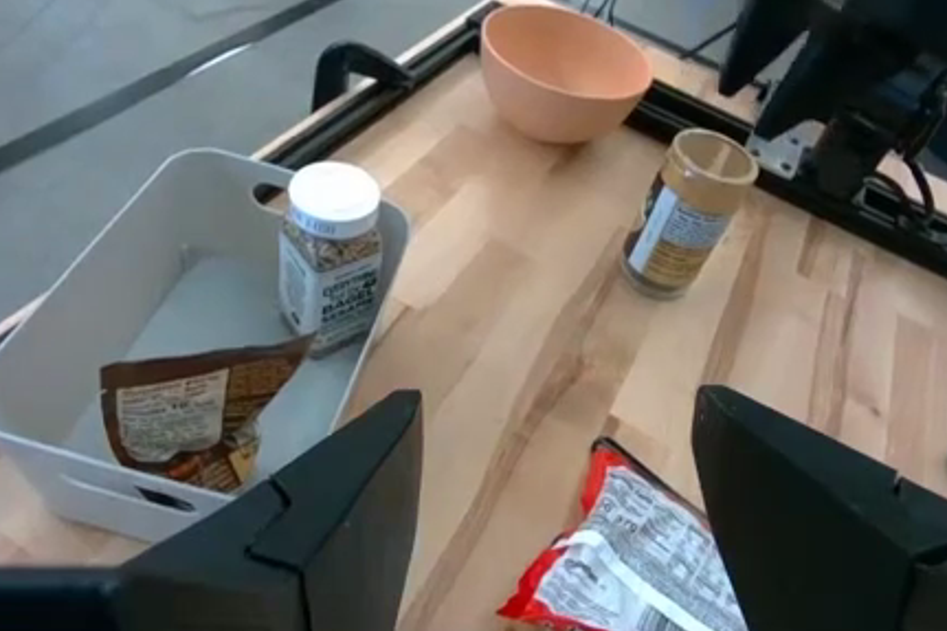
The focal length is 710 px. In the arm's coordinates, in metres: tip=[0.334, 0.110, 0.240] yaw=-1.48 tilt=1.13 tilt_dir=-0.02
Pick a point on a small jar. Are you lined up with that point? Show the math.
Small jar: pixel (330, 242)
Where the gripper would land if lowered straight down: below the picture
Gap right in the picture ~ -0.059 m
Gap up in the picture ~ 0.200 m
Picture right, in the arm's axes = (cos(yaw), sin(yaw)) = (cos(-1.48), sin(-1.48)) = (0.091, -0.996)
Picture up, in the arm's axes = (-sin(yaw), cos(yaw)) = (0.996, 0.091)
Move = gap right * picture right + gap up * picture up = -0.059 * (0.091, -0.996) + 0.200 * (0.996, 0.091) = (0.194, 0.077) m
New position = tip + move = (0.334, 0.110) + (0.194, 0.077) = (0.528, 0.187) m
Length of the move = sqrt(0.194**2 + 0.077**2) = 0.209 m
Lined up (within 0.02 m)? 0.209 >= 0.02, so no
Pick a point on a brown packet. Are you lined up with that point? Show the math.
Brown packet: pixel (179, 403)
Where the gripper would land if lowered straight down: below the picture
Gap right in the picture ~ -0.101 m
Gap up in the picture ~ 0.099 m
Picture right, in the arm's axes = (cos(yaw), sin(yaw)) = (cos(-1.48), sin(-1.48)) = (0.091, -0.996)
Picture up, in the arm's axes = (-sin(yaw), cos(yaw)) = (0.996, 0.091)
Move = gap right * picture right + gap up * picture up = -0.101 * (0.091, -0.996) + 0.099 * (0.996, 0.091) = (0.089, 0.110) m
New position = tip + move = (0.334, 0.110) + (0.089, 0.110) = (0.423, 0.220) m
Length of the move = sqrt(0.089**2 + 0.110**2) = 0.141 m
Lined up (within 0.02 m)? 0.141 >= 0.02, so no
